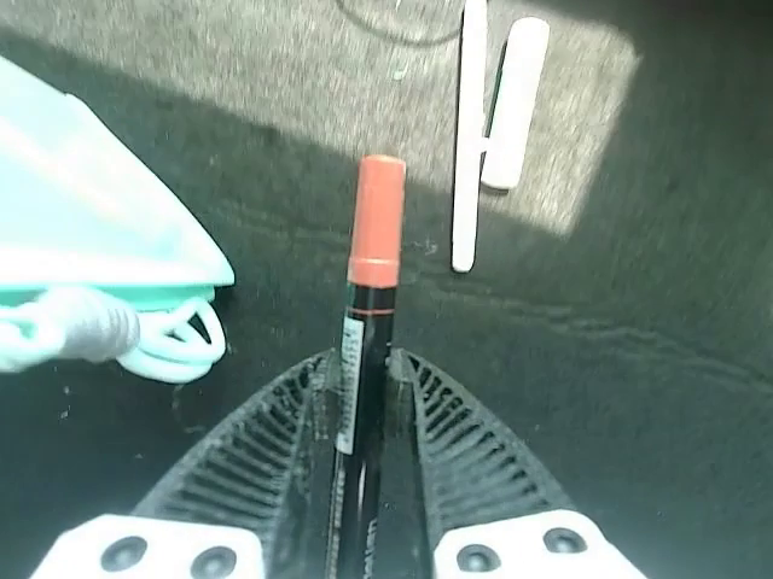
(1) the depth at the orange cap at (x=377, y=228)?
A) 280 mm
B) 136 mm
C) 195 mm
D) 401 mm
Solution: B
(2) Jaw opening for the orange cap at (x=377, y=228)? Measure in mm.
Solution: 12 mm.
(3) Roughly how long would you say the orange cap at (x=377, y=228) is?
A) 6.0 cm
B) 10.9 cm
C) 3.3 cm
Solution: C
